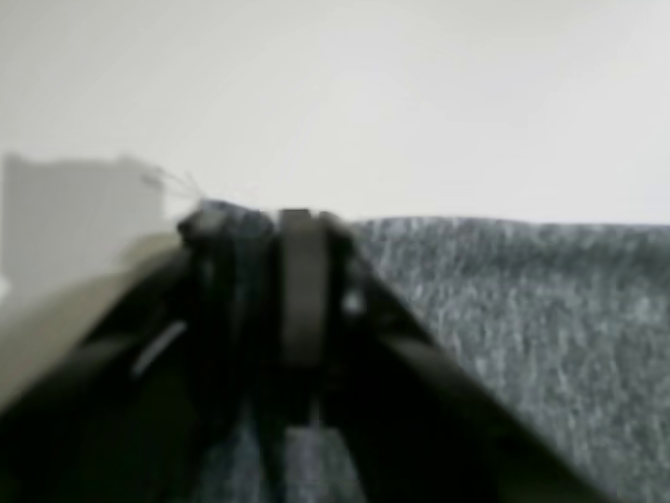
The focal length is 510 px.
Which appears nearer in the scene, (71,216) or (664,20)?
(71,216)

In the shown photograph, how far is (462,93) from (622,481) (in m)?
0.109

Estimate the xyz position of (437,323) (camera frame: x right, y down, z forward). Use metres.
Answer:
(0.026, 0.019, 0.133)

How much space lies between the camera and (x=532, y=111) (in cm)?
15.3

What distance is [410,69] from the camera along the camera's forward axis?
0.151 meters

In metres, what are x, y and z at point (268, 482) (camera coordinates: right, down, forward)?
(-0.016, 0.054, 0.113)

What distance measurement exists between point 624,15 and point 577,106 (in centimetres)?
3.7

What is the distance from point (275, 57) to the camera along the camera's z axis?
0.479 feet

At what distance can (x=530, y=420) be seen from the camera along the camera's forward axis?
131 millimetres

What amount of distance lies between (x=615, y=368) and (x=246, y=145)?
0.112 m

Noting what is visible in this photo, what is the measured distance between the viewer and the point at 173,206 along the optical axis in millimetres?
129

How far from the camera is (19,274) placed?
11.8 centimetres

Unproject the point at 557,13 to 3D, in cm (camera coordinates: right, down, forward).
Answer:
(6.5, -7.0, 16.4)

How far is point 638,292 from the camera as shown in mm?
144

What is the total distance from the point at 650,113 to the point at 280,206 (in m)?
0.110

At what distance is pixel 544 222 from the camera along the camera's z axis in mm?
144

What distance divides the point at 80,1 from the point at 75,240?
0.072 meters

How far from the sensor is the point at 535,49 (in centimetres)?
15.9
